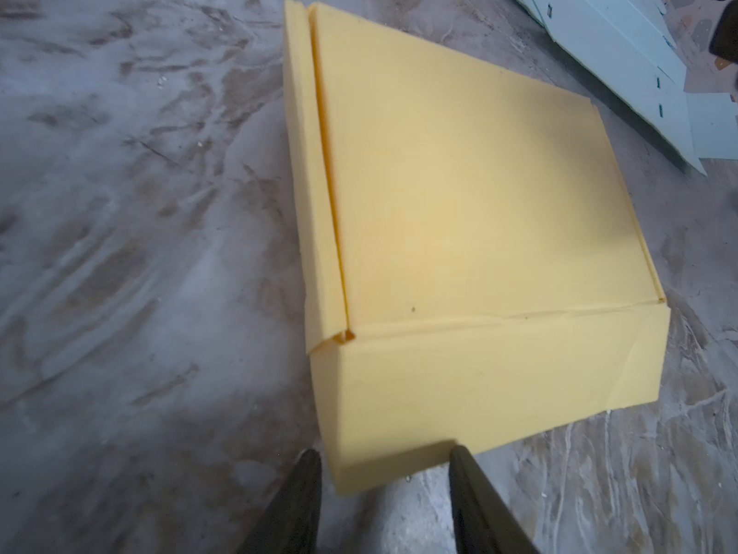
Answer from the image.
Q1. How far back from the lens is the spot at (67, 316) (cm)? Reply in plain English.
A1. The spot at (67, 316) sits about 9.5 cm away.

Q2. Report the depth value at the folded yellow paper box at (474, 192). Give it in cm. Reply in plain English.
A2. Roughly 10.9 cm from the viewpoint.

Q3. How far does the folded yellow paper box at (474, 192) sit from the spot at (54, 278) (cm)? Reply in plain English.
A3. roughly 13.3 cm

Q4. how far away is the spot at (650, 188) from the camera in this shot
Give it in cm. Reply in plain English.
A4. Around 24.4 cm.

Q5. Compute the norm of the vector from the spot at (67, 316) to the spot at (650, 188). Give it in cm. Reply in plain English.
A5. 35.8 cm or so.

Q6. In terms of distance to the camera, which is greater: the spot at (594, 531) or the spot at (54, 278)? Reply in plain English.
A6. I think the spot at (594, 531).

